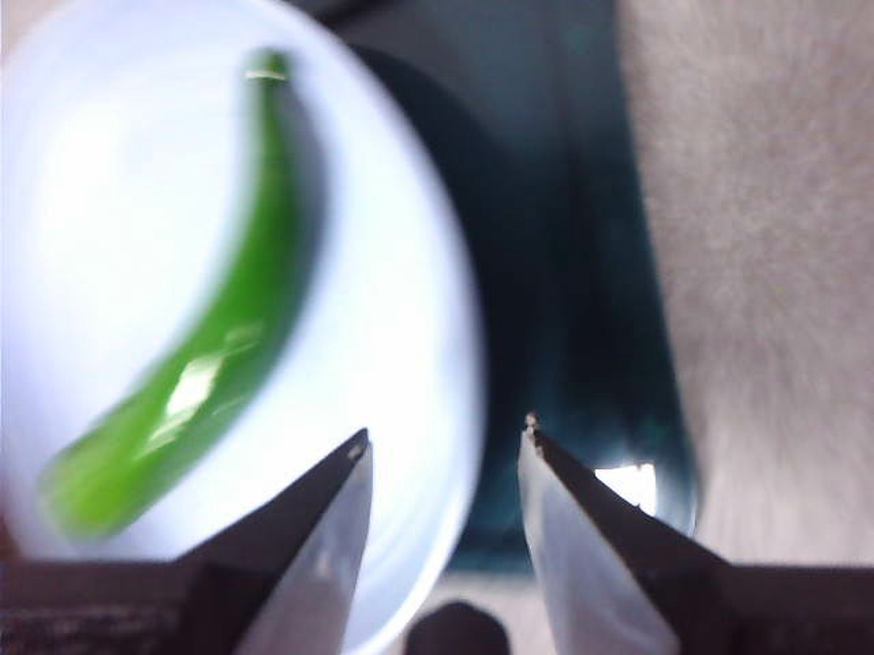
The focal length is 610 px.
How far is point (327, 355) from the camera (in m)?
0.181
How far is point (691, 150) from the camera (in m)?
0.132
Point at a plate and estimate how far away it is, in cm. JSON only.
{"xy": [123, 103], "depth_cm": 20.1}
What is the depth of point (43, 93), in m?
0.205
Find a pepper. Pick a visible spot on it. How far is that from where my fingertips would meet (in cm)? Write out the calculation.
Where the fingertips would meet: at (447, 444), depth: about 13.4 cm
Pepper: at (114, 474), depth: about 18.6 cm
Ahead = object depth - fingertip depth = 18.6 - 13.4 = 5.2 cm
Right of the fingertips: about -10.0 cm
Down from the fingertips: about 1.9 cm
Distance = sqrt(ahead^2 + right^2 + down^2) = sqrt(5.2^2 + (-10.0)^2 + 1.9^2) = 11.4 cm
